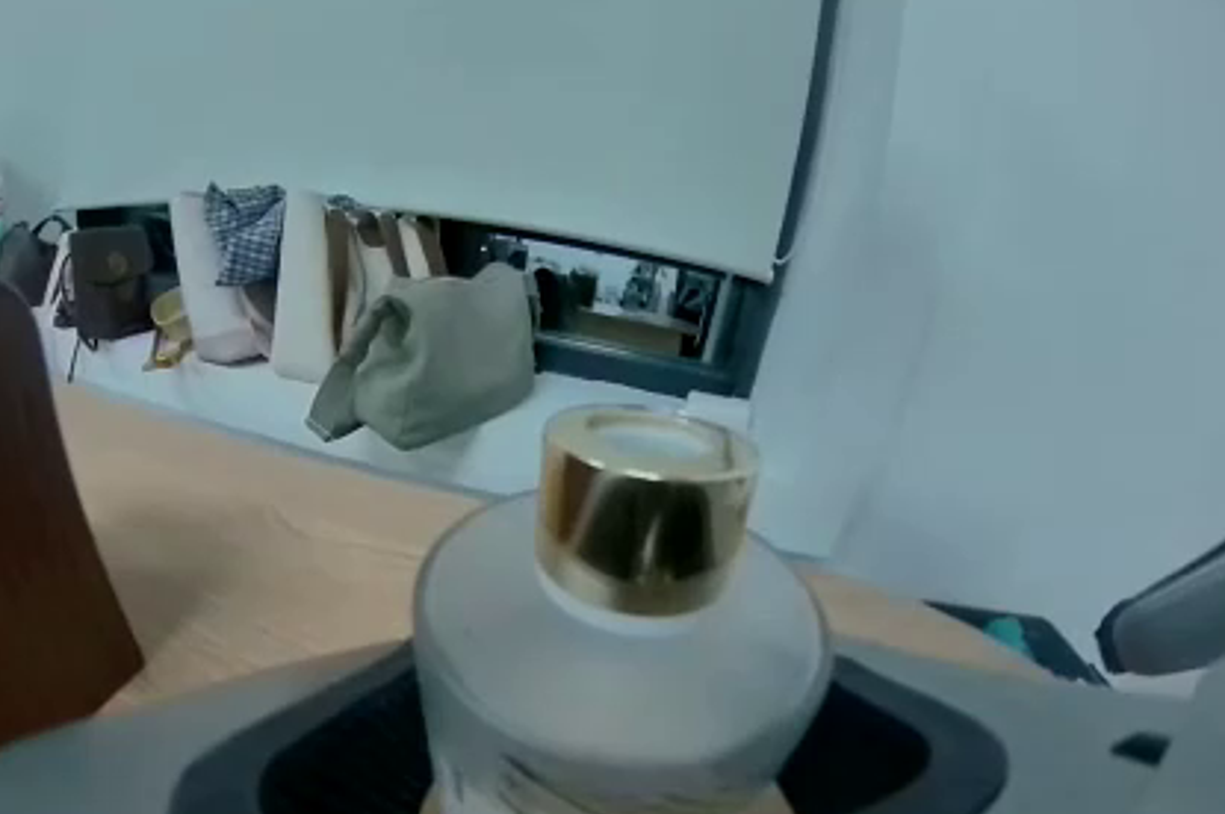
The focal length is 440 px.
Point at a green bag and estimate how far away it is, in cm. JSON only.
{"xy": [423, 349], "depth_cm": 41.3}
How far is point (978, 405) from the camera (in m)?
0.477
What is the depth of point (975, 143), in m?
0.375
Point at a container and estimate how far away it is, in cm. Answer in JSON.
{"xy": [621, 697], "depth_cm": 7.3}
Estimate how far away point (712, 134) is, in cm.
57.0
